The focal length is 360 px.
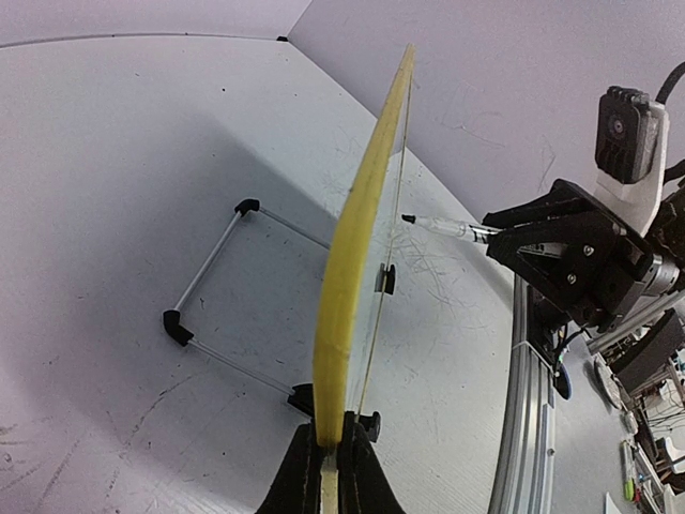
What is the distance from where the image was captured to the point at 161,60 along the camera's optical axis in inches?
15.69

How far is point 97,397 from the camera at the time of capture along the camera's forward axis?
16.4 centimetres

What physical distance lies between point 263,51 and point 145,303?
556 millimetres

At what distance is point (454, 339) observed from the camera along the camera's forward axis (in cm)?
40.7

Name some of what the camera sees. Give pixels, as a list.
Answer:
- thin wire stand (208, 260)

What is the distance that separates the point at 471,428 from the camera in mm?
331

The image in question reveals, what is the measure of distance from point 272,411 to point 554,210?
0.739 ft

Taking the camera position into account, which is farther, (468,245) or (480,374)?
(468,245)

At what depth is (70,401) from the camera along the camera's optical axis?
0.502 feet

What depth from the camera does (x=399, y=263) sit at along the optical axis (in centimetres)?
43.4

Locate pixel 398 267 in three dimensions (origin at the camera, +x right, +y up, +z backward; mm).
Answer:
(77, -20, -426)

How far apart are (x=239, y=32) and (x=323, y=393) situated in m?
0.750

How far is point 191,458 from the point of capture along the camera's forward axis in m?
0.177

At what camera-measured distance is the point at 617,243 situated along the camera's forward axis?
0.574 feet

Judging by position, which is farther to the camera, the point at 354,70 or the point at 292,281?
the point at 354,70

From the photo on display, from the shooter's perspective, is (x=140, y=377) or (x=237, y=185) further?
(x=237, y=185)

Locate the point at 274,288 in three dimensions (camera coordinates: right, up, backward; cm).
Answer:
(-4.8, -3.1, -29.5)

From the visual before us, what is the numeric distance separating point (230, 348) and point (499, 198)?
2.154 feet
